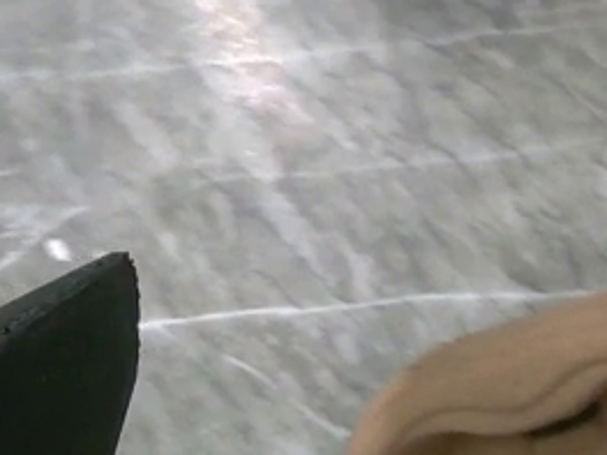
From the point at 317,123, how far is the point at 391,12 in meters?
0.039

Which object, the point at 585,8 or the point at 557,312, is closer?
the point at 557,312

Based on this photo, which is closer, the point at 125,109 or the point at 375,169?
the point at 375,169

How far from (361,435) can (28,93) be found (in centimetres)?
16.2

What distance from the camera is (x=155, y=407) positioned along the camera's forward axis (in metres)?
0.296

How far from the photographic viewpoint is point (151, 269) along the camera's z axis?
291 millimetres

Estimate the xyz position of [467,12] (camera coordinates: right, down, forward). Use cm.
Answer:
(4.6, -6.1, 25.1)

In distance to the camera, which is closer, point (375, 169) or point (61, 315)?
point (61, 315)

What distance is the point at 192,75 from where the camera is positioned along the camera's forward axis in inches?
11.02

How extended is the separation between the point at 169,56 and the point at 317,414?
0.117 metres

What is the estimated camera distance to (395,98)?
10.24 inches

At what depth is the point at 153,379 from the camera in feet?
0.968

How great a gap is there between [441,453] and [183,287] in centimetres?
10.4

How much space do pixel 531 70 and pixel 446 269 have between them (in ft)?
0.203

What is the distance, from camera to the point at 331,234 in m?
0.271

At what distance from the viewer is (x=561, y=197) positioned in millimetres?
247

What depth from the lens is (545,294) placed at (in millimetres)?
252

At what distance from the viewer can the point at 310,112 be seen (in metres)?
0.269

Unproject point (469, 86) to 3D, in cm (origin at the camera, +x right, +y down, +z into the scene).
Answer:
(4.7, -4.0, 25.3)

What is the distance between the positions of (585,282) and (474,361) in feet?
0.229

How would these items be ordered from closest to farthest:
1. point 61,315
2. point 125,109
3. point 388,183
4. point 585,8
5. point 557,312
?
point 61,315 < point 557,312 < point 585,8 < point 388,183 < point 125,109

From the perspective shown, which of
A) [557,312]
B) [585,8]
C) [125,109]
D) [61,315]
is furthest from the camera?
[125,109]

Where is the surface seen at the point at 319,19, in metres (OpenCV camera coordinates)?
(0.005, -0.061, 0.265)
